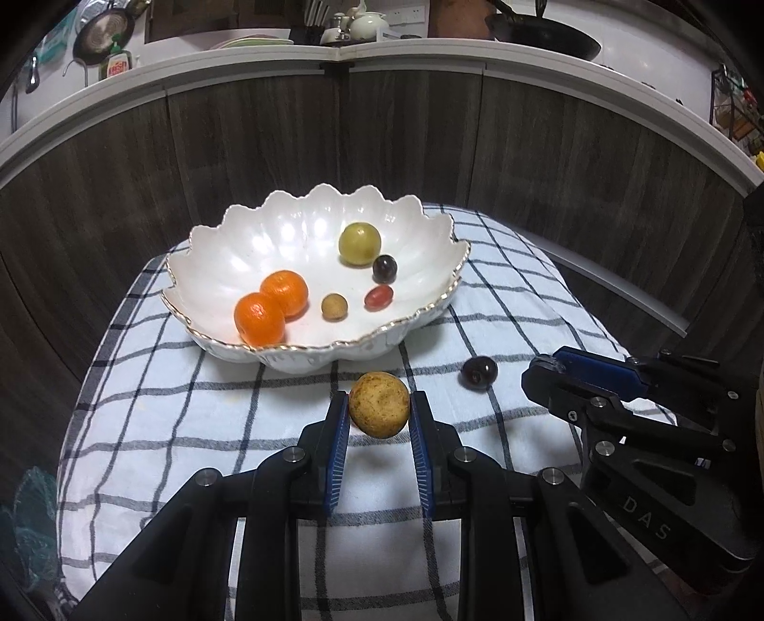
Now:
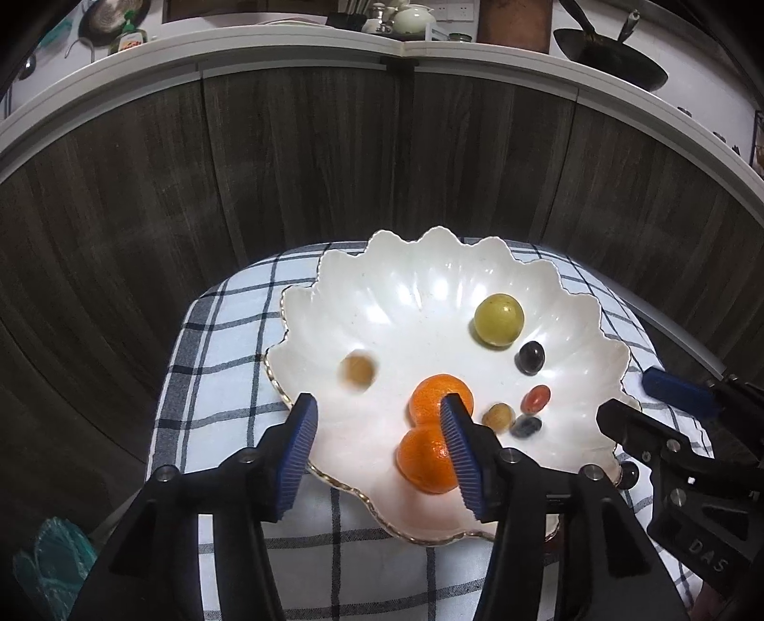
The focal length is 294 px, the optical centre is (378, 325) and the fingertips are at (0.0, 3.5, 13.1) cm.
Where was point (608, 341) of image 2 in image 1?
[452, 245]
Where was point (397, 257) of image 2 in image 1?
[288, 209]
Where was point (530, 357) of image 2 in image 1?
[380, 268]
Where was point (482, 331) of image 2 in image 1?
[342, 251]
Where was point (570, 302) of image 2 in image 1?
[427, 224]
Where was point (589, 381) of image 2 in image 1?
[433, 281]
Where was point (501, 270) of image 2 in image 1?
[372, 209]
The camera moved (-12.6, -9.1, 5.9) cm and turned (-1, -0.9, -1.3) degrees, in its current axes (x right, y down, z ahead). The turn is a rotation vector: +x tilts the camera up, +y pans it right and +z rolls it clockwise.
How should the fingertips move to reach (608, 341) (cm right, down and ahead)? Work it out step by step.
Same point in image 1: (452, 245)
Lens distortion: too large to triangulate
Depth: about 19.9 cm
Right of the camera: about 20.1 cm
Down from the camera: about 1.5 cm
From the fingertips = (right, down, depth) - fingertips = (20.1, 1.5, 19.9) - (0.0, 3.5, 13.1) = (20.1, -2.0, 6.8) cm
Between the fingers? no
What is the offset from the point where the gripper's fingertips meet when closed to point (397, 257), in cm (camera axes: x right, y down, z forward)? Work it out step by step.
Same point in image 1: (288, 209)
Lens distortion: too large to triangulate
Depth: about 28.2 cm
Right of the camera = (x - centre x) * depth / focal length = (397 - 378) * 28.2 / 294 = 1.8 cm
Down from the camera = (y - centre y) * depth / focal length = (257 - 325) * 28.2 / 294 = -6.5 cm
From the fingertips = (right, down, depth) - fingertips = (1.8, -6.5, 28.2) - (0.0, 3.5, 13.1) = (1.8, -10.0, 15.1) cm
Between the fingers? no
